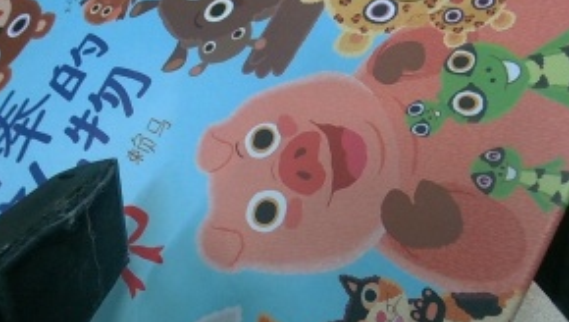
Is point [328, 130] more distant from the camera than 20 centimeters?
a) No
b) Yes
a
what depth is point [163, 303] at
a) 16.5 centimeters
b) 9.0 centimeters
b
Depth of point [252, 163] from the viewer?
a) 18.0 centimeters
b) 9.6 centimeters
b
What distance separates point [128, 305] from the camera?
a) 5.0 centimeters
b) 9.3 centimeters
b
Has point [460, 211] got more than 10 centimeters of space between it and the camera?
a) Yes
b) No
b
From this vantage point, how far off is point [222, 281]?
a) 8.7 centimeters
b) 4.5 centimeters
a
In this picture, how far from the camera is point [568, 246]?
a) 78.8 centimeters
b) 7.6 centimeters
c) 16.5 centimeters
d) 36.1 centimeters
b
